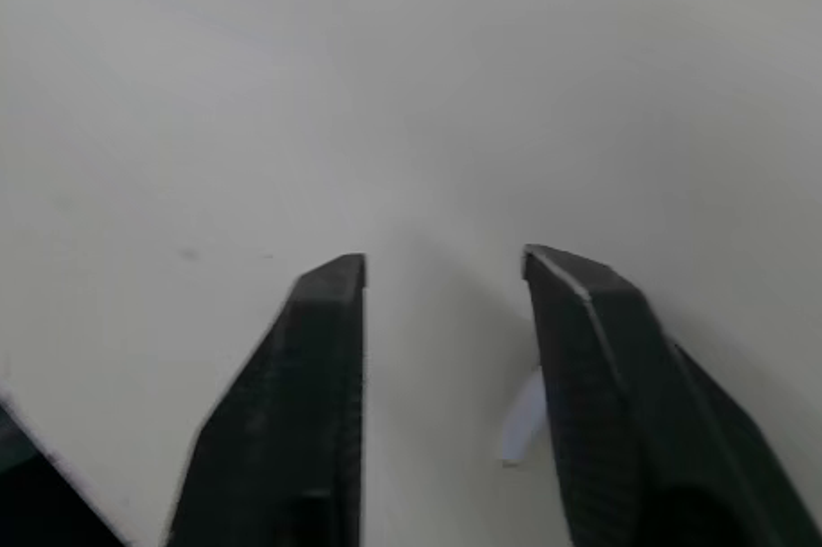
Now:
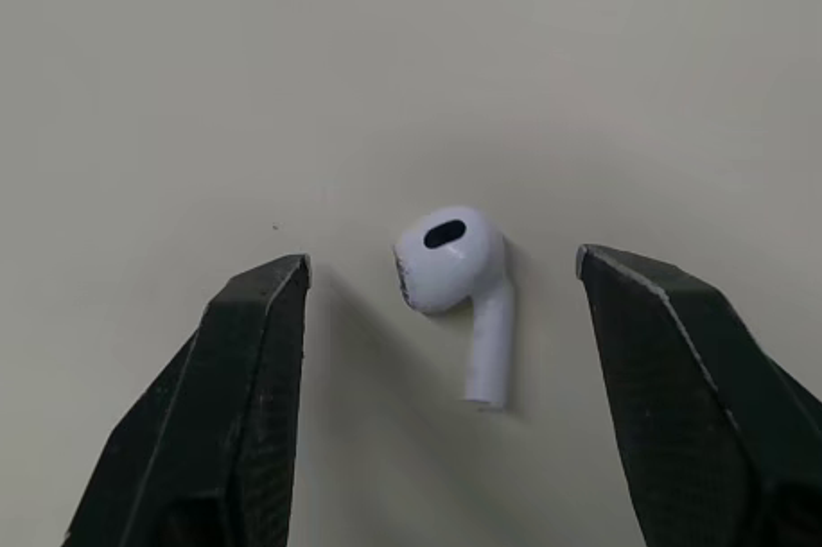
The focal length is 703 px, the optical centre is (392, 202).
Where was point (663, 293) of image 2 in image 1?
on the gripper
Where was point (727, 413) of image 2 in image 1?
on the gripper
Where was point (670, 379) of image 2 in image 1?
on the gripper
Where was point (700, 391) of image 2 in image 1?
on the gripper
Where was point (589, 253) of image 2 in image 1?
on the gripper
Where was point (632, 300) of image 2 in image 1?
on the gripper
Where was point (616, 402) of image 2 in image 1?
on the gripper
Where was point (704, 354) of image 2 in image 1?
on the gripper
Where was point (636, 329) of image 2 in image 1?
on the gripper
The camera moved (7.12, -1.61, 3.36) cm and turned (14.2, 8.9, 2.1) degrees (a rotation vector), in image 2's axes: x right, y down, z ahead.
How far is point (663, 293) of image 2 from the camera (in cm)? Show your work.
Match in image 1: it moves with the camera, so can't triangulate
Estimated depth: about 7.6 cm
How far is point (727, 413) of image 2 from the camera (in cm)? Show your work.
Match in image 1: it moves with the camera, so can't triangulate
Estimated depth: about 6.3 cm
